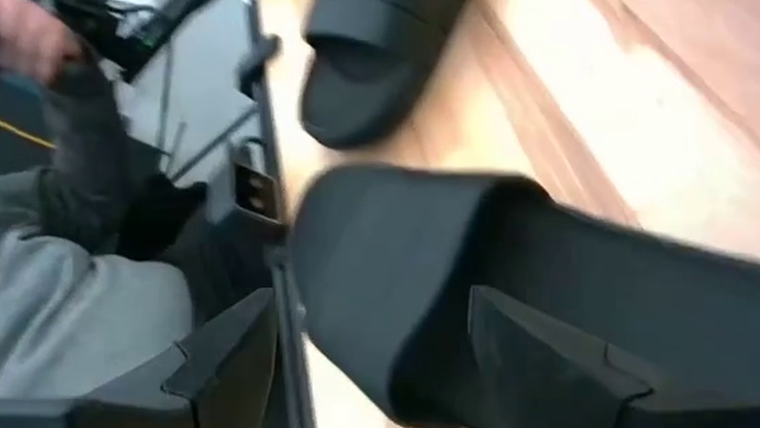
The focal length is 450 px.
Q: my fingertips and the matte black slide @ [384, 18], less than 9.2cm apart? Yes or no?
A: no
